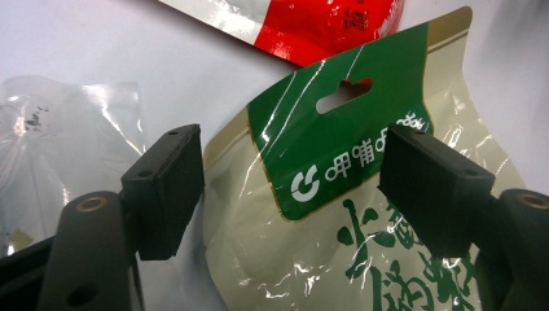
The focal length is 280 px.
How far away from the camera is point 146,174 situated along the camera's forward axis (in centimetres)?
6.8

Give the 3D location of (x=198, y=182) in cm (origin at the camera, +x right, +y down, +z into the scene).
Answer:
(-2.5, 0.9, 9.2)

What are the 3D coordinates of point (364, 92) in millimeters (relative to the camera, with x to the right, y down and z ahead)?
(33, -23, 101)

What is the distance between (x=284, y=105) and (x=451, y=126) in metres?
0.09

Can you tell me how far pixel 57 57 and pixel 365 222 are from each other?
139 millimetres

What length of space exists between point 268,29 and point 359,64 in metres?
0.05

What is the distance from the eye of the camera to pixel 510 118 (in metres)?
0.15

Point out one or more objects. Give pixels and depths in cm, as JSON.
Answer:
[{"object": "pouch", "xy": [337, 227], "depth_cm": 10.6}]

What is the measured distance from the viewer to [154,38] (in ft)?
0.40

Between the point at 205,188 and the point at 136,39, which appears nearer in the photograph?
the point at 205,188

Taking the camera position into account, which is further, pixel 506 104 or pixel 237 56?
pixel 506 104

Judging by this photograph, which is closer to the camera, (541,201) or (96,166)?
(541,201)

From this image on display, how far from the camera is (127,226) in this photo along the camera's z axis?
0.208 feet

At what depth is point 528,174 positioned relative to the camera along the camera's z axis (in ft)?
0.46

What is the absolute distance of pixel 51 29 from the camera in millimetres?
114

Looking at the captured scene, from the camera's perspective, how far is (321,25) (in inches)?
4.52

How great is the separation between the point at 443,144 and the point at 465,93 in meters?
0.07

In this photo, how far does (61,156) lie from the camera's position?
101 mm
